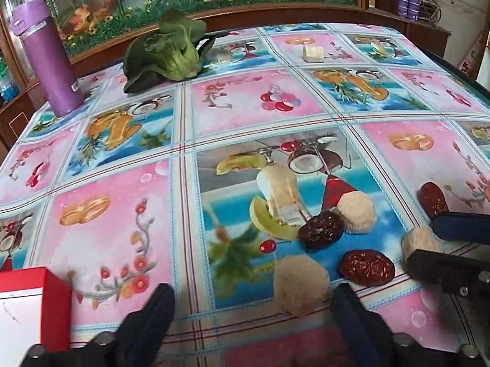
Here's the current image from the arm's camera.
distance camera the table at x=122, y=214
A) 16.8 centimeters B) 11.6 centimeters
A
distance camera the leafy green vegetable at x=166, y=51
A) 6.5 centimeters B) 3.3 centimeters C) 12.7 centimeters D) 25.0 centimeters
D
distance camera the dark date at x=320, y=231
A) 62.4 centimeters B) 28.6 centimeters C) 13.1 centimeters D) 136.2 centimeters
C
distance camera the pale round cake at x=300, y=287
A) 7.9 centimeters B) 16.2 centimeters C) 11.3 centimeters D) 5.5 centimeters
C
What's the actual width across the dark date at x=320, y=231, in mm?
18 millimeters
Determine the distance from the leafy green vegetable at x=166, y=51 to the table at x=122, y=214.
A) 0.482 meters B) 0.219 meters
B
